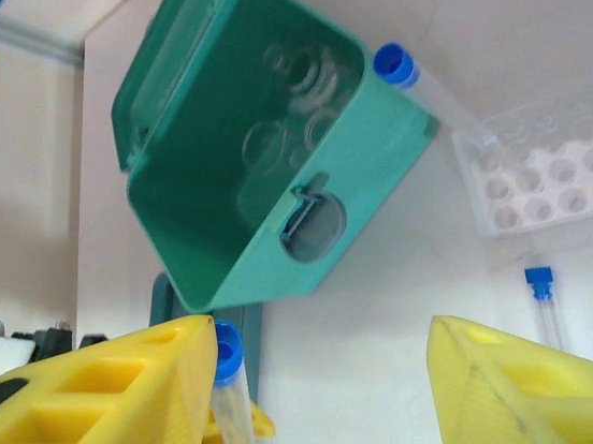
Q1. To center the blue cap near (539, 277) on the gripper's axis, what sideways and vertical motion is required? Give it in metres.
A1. right by 0.140 / down by 0.100

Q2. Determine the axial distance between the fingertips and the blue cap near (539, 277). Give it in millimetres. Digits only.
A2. 146

